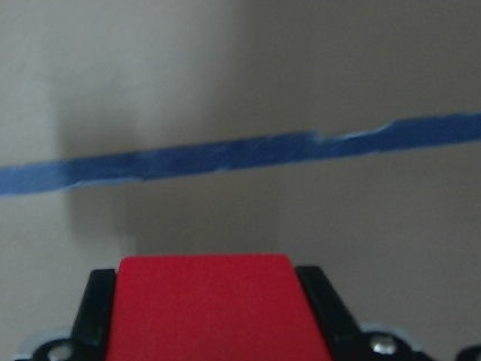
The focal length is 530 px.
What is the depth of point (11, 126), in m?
0.186
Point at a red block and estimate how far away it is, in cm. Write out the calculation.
Location: (203, 316)
Opposite edges: (112, 316), (312, 316)
Span in pixels = 312 - 112 = 200 px
True span ≈ 4.5 cm
Distance = focal length · true span / span in pixels = 530 · 4.5 / 200 = 11.9 cm
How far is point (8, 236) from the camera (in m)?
0.193
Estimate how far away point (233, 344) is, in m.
0.112
